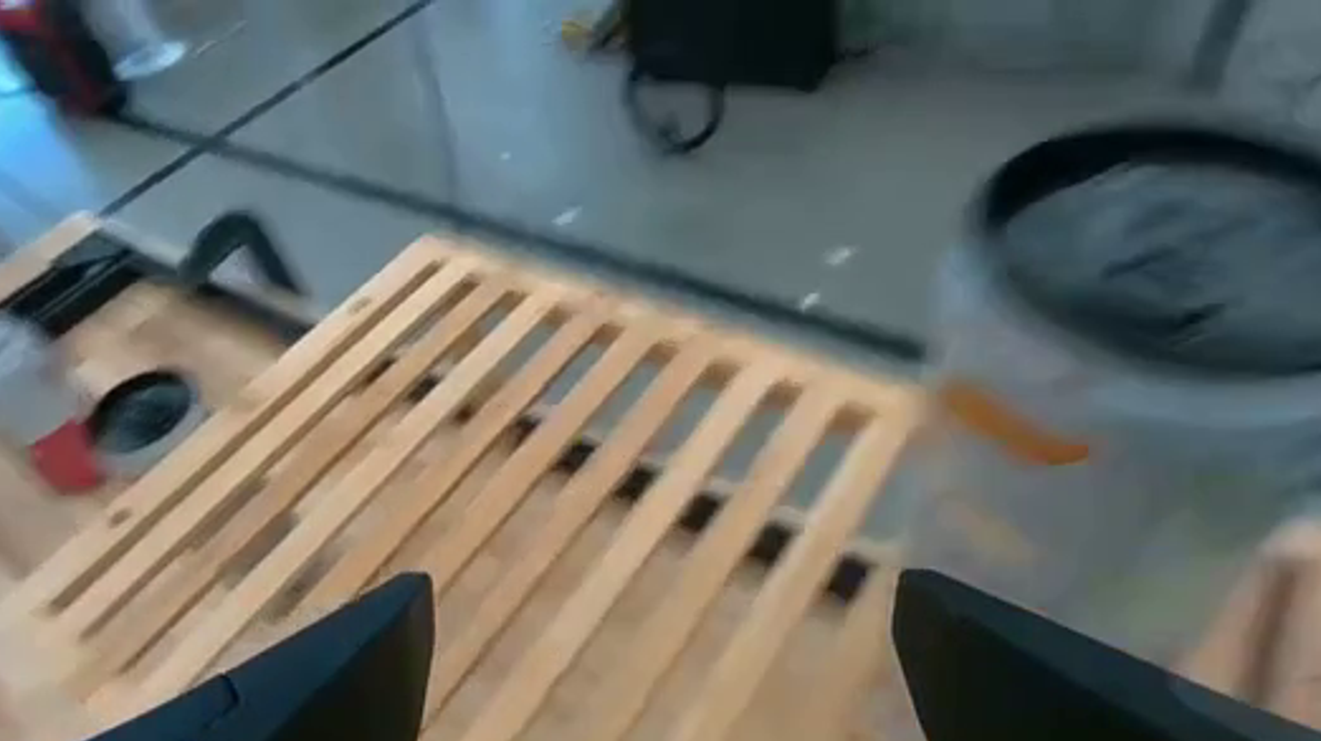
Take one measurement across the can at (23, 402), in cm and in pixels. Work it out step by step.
Actual size ≈ 6.1 cm
Opposite edges: (0, 434), (57, 357)
Apparent size = √((57 − 0)² + (434 − 357)²) = 96 px
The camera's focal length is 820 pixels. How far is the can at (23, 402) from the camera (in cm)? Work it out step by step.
Depth = focal length × actual size / apparent size = 820 × 6.1 / 96 = 52.1 cm
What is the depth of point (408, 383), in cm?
34.9
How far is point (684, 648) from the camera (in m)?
0.256
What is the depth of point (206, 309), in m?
0.705
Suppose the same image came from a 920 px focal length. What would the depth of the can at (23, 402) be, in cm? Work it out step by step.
Depth = focal length × actual size / apparent size = 920 × 6.1 / 96 = 58.5 cm
